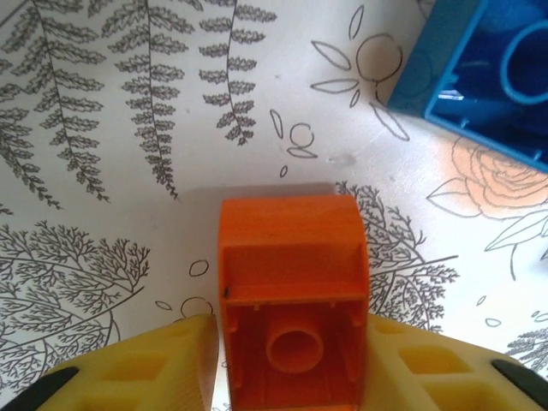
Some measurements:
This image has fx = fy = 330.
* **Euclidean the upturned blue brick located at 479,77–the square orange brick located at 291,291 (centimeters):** 5.6
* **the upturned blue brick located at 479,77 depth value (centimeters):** 6.2
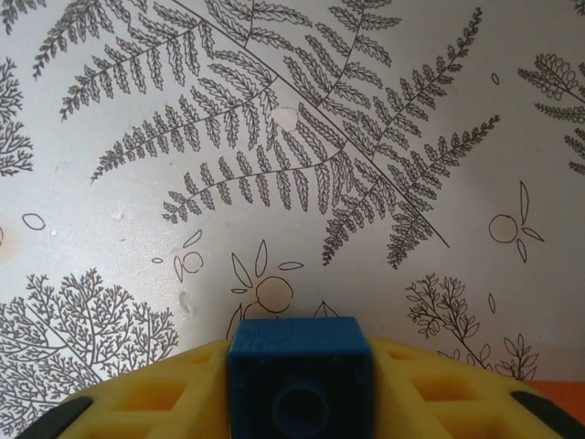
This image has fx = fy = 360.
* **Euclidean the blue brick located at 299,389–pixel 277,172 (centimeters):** 5.4
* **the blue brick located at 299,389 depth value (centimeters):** 7.5
